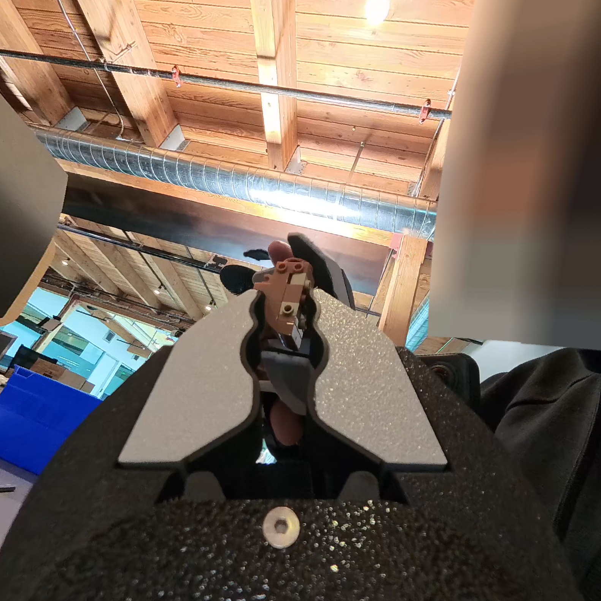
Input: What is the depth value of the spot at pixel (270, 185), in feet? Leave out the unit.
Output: 7.5
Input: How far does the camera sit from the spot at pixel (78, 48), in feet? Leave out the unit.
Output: 9.0
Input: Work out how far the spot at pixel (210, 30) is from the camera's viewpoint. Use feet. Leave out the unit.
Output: 7.6
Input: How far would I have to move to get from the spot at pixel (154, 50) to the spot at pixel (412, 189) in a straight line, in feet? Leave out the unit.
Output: 7.9
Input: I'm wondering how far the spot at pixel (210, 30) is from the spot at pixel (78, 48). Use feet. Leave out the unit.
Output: 4.6
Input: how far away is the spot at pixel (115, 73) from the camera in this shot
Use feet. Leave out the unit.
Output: 7.9
